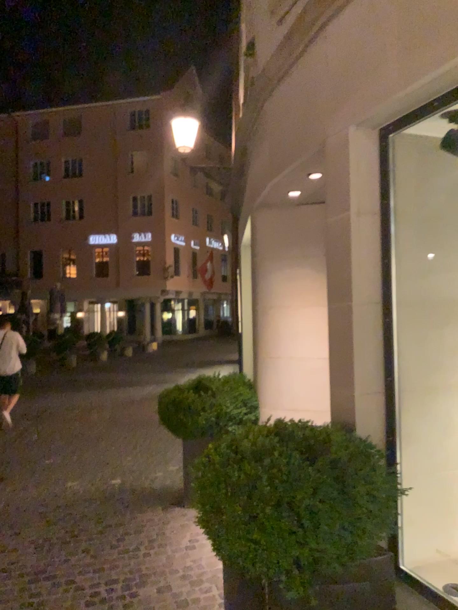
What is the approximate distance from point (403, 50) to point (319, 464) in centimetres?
179

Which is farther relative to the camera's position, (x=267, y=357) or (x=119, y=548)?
(x=267, y=357)

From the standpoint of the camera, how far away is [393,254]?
8.95 feet

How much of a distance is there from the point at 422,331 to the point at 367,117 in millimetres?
1170

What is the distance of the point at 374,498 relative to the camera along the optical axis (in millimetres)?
2164

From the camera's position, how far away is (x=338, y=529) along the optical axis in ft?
6.82

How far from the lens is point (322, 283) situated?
14.8ft

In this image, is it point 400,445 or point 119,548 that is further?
point 119,548

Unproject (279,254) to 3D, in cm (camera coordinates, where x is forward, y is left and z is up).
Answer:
(458, -46, 39)

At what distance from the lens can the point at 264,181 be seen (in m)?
3.82

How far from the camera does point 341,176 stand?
2.67 meters

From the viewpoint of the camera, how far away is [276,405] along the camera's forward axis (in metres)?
4.55

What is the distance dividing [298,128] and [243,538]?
2.30 meters

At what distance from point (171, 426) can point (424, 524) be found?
243 cm

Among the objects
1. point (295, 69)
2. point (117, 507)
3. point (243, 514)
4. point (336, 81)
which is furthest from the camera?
point (117, 507)

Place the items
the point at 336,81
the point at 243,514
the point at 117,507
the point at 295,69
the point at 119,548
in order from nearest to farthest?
the point at 243,514 → the point at 336,81 → the point at 295,69 → the point at 119,548 → the point at 117,507

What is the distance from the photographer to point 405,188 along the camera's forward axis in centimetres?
280

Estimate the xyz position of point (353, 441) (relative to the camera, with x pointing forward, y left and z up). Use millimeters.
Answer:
(2316, -566, -645)

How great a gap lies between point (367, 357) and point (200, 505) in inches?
43.9

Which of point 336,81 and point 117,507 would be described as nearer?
point 336,81

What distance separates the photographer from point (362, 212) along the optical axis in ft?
8.73

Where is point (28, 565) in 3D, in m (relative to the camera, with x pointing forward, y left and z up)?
(3.54, 1.38, -1.84)

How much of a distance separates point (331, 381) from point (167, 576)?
184cm
